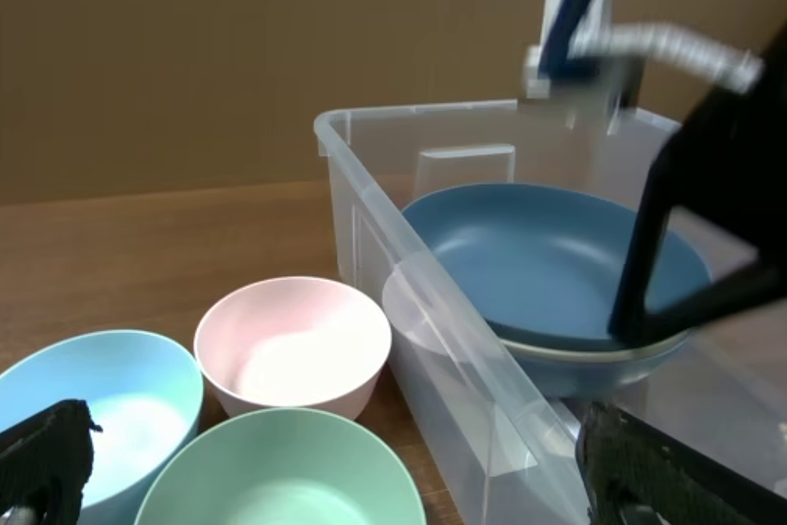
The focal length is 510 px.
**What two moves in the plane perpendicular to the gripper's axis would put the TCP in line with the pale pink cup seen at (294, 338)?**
32 millimetres left / 144 millimetres down

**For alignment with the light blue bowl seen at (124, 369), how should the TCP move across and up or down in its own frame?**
133 millimetres left / 134 millimetres down

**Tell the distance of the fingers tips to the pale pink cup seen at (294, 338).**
268 millimetres

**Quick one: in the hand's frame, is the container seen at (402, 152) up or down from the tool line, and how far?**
46 millimetres down

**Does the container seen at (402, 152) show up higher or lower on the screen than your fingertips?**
higher

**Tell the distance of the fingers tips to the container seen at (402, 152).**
360 millimetres

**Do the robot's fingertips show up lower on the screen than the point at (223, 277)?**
yes

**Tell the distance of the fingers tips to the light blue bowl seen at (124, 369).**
259 millimetres

